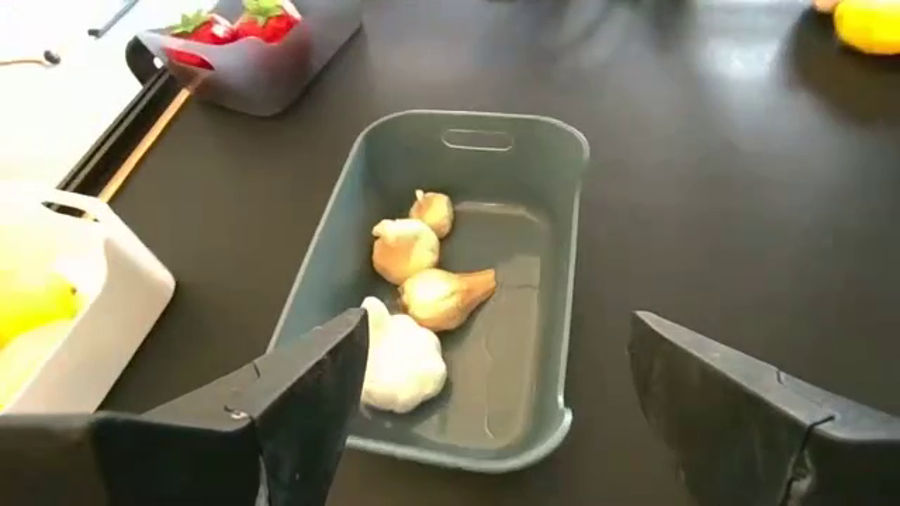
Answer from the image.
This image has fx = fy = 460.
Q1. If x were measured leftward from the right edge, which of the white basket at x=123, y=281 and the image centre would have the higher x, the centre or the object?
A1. The object

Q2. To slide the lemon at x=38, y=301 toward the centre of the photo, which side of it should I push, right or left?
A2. Left

